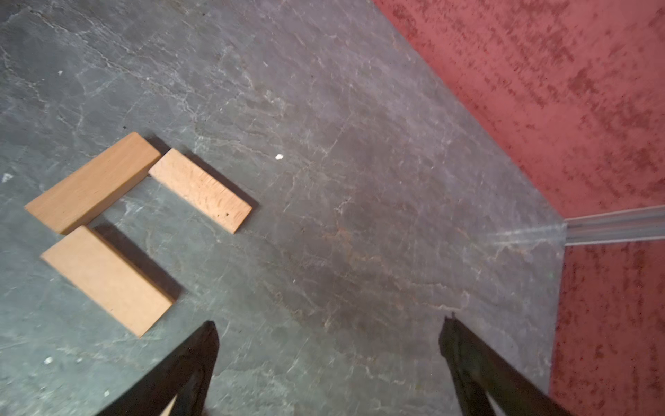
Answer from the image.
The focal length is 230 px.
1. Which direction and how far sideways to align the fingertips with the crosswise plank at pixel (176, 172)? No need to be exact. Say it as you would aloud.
left five inches
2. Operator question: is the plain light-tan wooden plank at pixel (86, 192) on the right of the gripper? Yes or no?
no
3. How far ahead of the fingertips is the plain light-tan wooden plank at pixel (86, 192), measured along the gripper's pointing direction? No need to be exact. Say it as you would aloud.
three inches
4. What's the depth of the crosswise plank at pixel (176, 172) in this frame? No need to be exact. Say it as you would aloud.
seven inches
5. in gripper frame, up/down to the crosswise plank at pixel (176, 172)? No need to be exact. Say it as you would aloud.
up one inch
